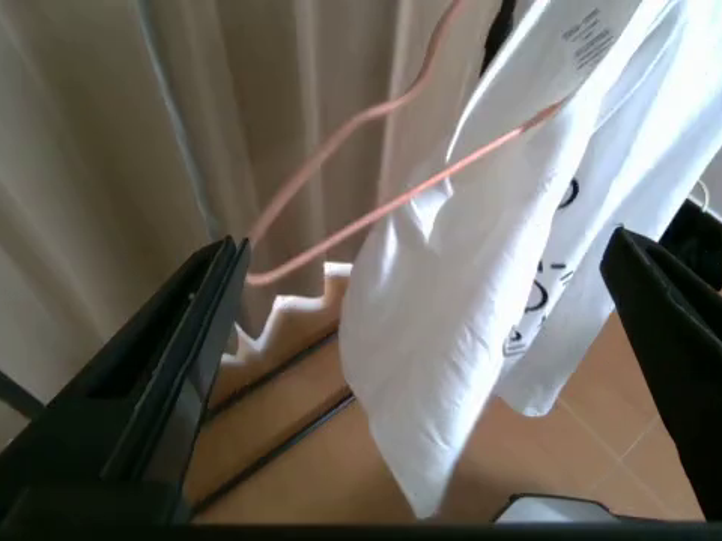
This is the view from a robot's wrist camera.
> Tell me how far into the scene the surface at (282, 284) sits, measured from the camera. Give it in m. Just the number.
1.26
> Tell me how far into the scene the surface at (244, 65) sits, measured from the camera. Give it in m. Just the number.
0.74
> Tell me how far into the scene the surface at (57, 119) sits, measured from the camera. Give it in m. Just the number.
0.67
